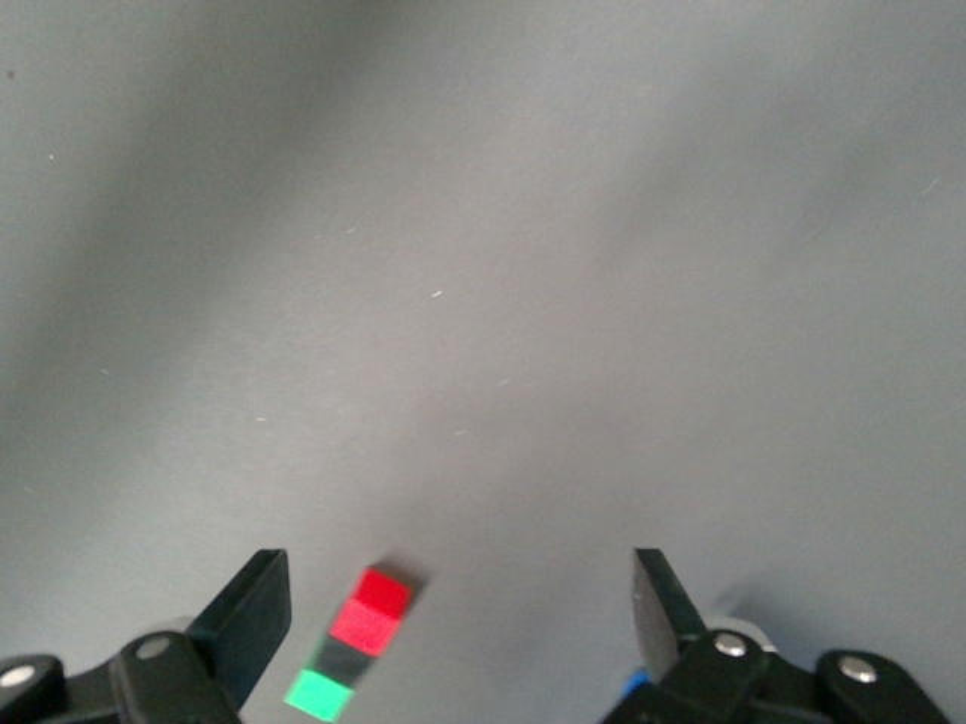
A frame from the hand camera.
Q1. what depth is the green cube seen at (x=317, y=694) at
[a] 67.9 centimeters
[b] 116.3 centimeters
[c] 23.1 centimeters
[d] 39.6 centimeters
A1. d

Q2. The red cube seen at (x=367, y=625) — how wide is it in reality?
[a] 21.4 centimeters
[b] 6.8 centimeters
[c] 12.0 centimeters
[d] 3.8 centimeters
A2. d

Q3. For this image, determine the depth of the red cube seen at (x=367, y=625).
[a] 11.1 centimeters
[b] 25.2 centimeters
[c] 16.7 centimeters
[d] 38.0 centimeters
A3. d

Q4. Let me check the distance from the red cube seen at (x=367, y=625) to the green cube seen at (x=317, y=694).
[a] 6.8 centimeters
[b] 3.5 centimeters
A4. a

